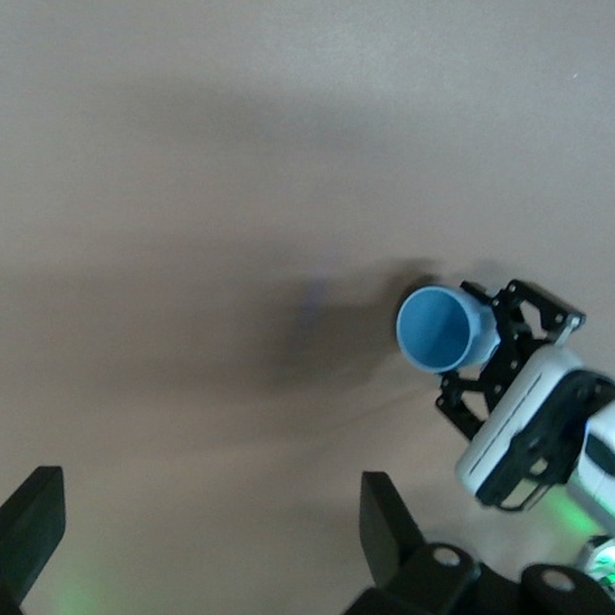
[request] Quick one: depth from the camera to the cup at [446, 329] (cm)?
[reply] About 47.9 centimetres.
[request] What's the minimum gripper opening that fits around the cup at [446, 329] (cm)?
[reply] About 9.0 centimetres.
